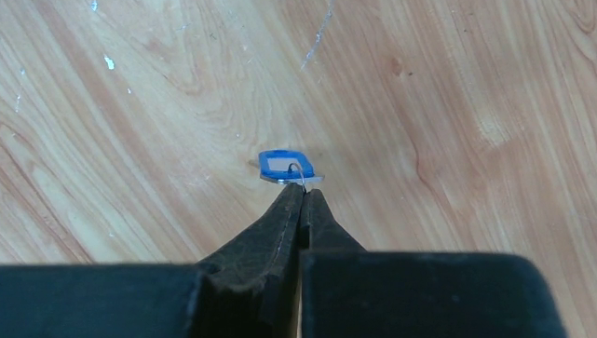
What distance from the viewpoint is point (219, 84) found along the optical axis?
0.652 ft

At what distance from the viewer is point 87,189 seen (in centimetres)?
21.3

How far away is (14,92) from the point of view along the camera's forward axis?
0.642 ft

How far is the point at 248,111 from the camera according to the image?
0.668ft

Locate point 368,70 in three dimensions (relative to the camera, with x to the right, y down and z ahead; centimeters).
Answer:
(3.6, -5.0, 20.0)

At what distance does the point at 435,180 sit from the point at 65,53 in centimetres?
19.9

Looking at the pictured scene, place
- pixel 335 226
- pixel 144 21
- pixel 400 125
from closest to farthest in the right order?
pixel 335 226 < pixel 144 21 < pixel 400 125

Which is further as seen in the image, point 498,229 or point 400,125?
point 498,229

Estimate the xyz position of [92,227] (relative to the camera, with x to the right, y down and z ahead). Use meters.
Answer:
(-0.109, 0.031, 0.220)

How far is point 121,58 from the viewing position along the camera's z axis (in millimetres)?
193

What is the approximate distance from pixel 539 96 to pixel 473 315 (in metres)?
0.219

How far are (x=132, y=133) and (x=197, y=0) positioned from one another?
2.90 inches

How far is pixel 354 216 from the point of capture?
225 mm

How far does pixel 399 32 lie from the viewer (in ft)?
0.638

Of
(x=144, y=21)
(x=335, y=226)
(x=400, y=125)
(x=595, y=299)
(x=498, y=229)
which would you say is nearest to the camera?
(x=335, y=226)

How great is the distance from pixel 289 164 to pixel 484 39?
120 mm

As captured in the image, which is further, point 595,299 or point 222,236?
point 595,299

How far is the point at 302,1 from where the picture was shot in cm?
18.8

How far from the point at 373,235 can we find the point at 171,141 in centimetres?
12.2

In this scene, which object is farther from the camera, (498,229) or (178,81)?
(498,229)

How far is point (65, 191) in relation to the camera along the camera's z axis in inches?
8.36

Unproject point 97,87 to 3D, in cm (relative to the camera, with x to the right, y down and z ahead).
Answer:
(-9.8, -4.0, 19.7)

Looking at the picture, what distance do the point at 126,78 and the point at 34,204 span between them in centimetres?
8.3
